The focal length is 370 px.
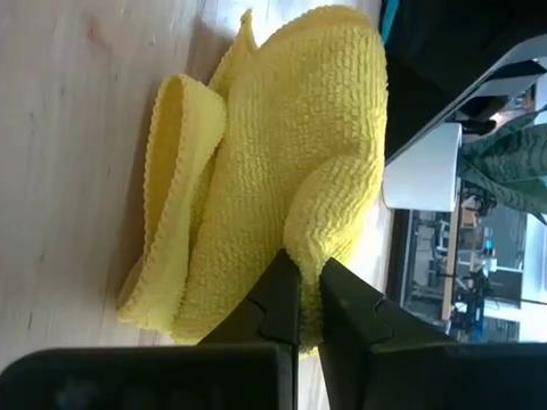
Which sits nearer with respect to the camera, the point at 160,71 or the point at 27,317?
the point at 27,317

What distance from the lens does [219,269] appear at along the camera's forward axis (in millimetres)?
107

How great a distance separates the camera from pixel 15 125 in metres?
0.079

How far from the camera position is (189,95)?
10.4 cm

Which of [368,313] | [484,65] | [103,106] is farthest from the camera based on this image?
[484,65]

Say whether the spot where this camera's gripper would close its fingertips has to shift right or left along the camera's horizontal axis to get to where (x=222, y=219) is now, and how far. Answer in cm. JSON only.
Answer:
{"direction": "left", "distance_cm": 2.6}

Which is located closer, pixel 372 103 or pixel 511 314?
pixel 372 103

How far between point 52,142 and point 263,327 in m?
0.065

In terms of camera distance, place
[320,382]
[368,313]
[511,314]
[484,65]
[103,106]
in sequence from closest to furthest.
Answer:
[368,313] < [103,106] < [484,65] < [320,382] < [511,314]

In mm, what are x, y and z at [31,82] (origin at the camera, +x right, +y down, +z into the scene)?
(-53, -27, 81)

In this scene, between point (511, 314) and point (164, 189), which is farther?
point (511, 314)

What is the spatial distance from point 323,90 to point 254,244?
0.158ft

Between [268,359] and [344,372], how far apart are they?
0.134ft

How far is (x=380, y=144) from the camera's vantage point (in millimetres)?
105

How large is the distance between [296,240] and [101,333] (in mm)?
59

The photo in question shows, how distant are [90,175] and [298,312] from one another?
2.47 inches

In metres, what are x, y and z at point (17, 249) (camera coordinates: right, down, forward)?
(-0.056, 0.010, 0.081)

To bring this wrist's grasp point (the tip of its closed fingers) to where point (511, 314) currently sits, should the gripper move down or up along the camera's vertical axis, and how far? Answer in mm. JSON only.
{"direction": "down", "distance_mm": 777}

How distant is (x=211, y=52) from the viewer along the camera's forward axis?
13.1cm

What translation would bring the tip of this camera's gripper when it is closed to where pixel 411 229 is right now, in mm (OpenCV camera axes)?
(171, 14, 378)

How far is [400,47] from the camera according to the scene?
126 millimetres

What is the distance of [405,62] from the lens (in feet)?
0.412

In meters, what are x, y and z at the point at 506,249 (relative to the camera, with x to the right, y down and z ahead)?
(1.623, 0.312, 2.540)

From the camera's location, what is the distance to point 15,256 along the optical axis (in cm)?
8.0

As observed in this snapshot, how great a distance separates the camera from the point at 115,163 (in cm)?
10.1

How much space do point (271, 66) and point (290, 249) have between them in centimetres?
5.7

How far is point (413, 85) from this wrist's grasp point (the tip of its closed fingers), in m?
0.071
